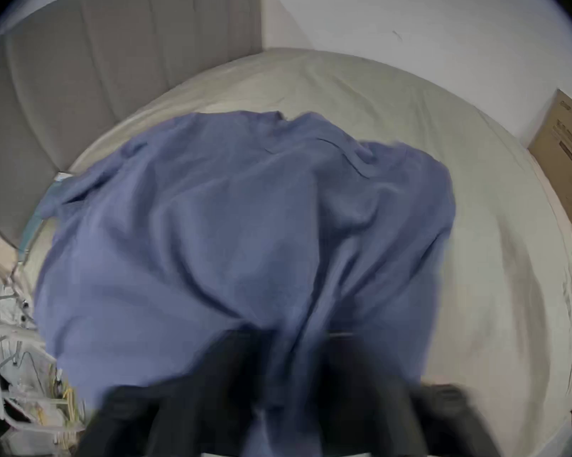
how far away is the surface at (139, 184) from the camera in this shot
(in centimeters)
17.5
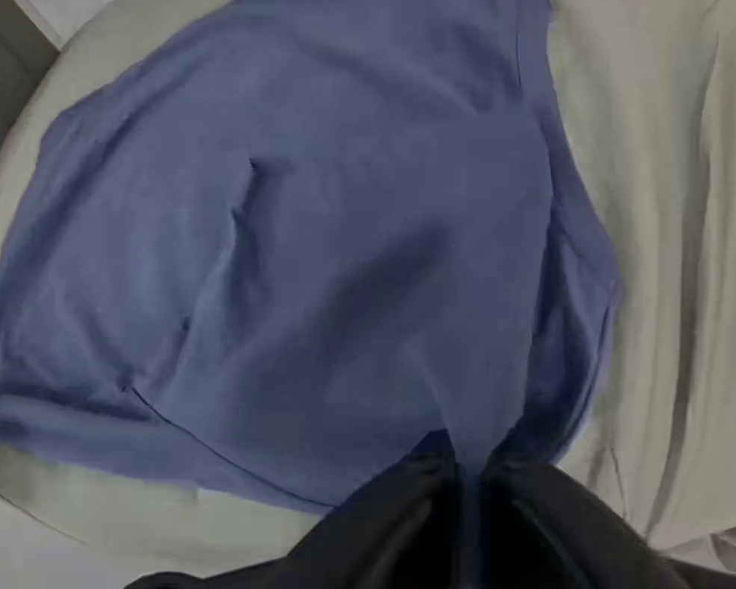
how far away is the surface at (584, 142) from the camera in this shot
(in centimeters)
17.6
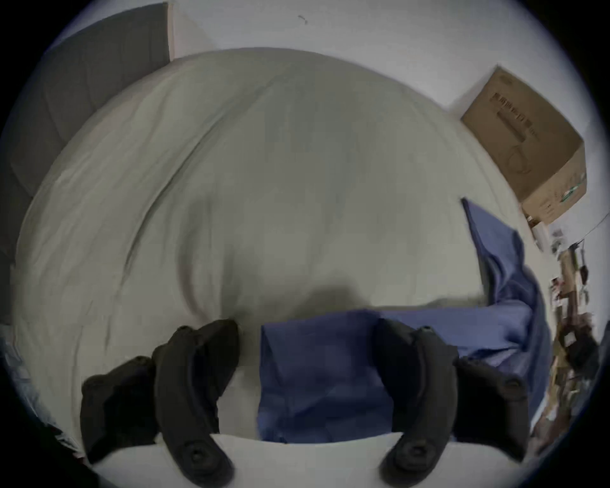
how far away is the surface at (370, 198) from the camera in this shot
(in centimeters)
12.9
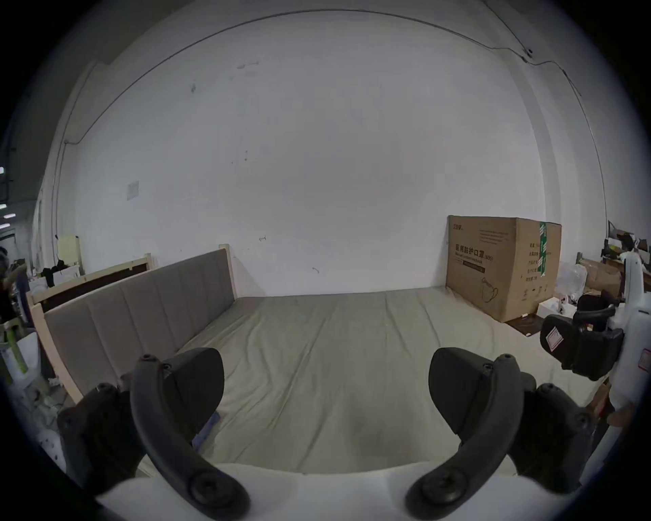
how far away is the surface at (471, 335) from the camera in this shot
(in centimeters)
61.1
